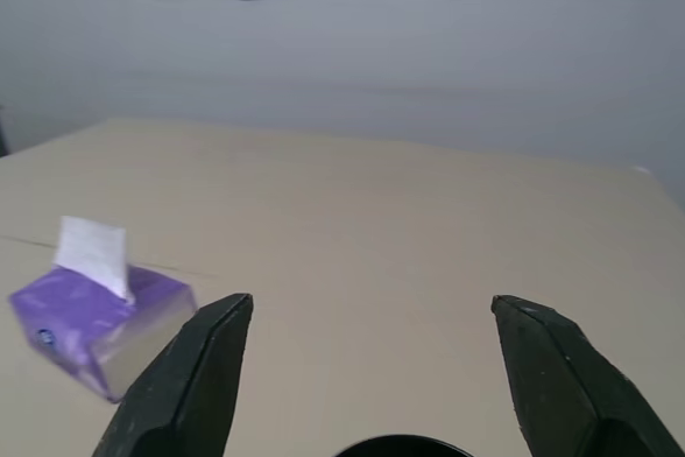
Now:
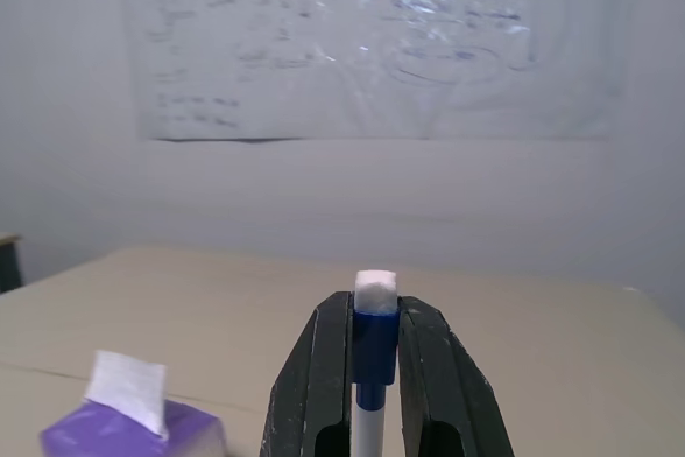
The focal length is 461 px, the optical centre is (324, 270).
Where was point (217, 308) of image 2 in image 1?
[201, 180]
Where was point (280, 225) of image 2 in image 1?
[274, 95]
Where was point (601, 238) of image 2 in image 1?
[617, 116]
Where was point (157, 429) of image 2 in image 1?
[123, 293]
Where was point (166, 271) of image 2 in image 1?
[150, 141]
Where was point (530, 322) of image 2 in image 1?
[525, 201]
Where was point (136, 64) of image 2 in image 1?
out of view
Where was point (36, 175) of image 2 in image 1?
[5, 32]
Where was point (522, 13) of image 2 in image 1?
out of view
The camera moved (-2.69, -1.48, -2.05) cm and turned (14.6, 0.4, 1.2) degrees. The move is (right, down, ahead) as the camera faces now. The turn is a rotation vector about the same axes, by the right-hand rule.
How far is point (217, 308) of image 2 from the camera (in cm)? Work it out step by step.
Match in image 1: (201, 180)
Lens distortion: small
Without the rotation = (201, 180) rotated by (-14.6, -0.4, -1.2) degrees = (199, 301)
Shift in x = 199 - 217 = -18 px
Pixels from centre = 199 - 324 = -125 px
Depth = (focal length × move right - pixels from centre × move ahead) / shift = (461 × (-2.69) - (-125) × (-2.05)) / (-18) = (-1240.09 - 256.25) / (-18) = -1496.34 / (-18) = 83.1 cm
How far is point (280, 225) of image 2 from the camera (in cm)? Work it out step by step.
Match in image 1: (274, 95)
Lens distortion: small
Without the rotation = (274, 95) rotated by (-14.6, -0.4, -1.2) degrees = (272, 221)
Shift in x = 272 - 280 = -8 px, too small to triangulate
Estimated depth ≈ 150.2 cm
